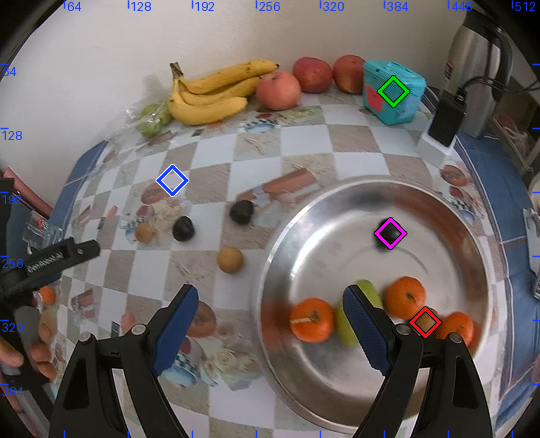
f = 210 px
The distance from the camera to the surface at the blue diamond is 28.2 cm.
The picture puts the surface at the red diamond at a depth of 12.6 cm.
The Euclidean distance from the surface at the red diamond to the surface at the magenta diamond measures 9.0 cm.
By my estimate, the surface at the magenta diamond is 16.9 cm from the camera.
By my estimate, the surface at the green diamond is 19.3 cm from the camera.
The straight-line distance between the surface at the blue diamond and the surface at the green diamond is 34.3 cm.
